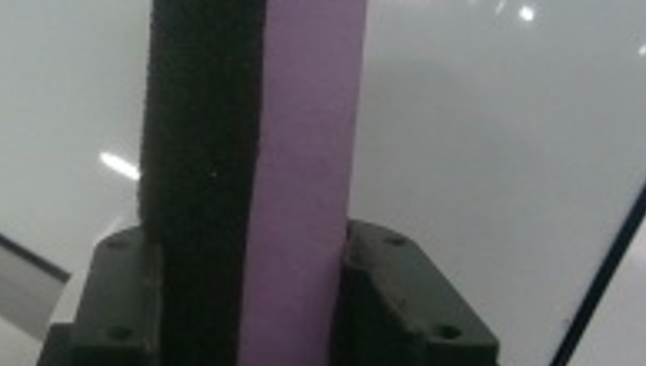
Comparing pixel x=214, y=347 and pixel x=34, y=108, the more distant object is pixel x=34, y=108.
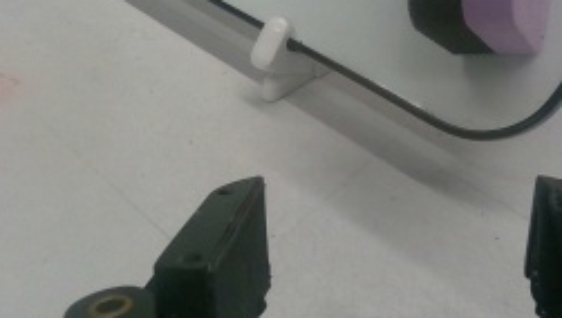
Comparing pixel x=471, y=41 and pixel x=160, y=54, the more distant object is pixel x=160, y=54.
